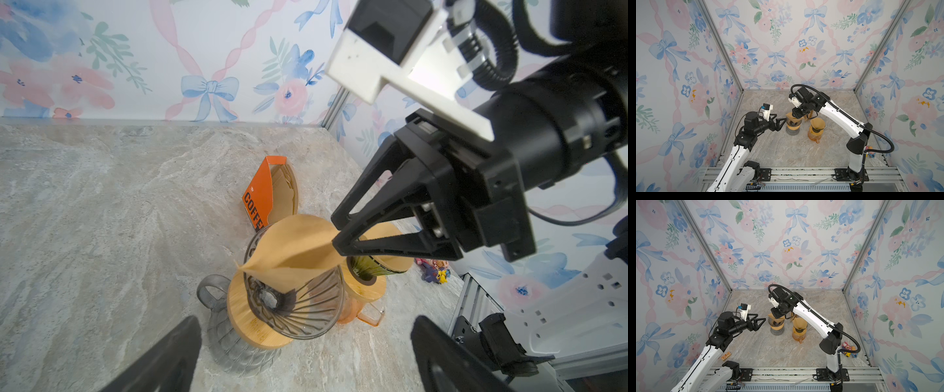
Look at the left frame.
[request] teleop check: sideways distance from claw to the tan paper coffee filter @ (295,244)?
[reply] Around 0.01 m to the left.
[request] At what distance from the camera does the tan paper coffee filter @ (295,244) appear?
[reply] Somewhere near 0.19 m.
[request] Do you know how far the fingertips are from the orange filter pack @ (268,189)?
[reply] 0.32 m away.
